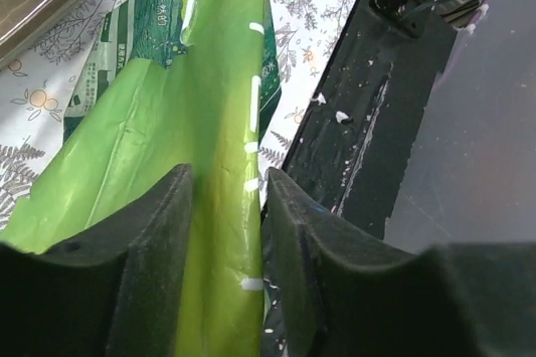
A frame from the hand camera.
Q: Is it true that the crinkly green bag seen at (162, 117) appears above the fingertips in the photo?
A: yes
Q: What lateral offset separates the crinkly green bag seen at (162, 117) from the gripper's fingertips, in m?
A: 0.029 left
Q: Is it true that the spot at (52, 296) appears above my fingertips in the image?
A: no
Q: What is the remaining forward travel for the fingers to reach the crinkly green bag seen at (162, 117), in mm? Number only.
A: 30
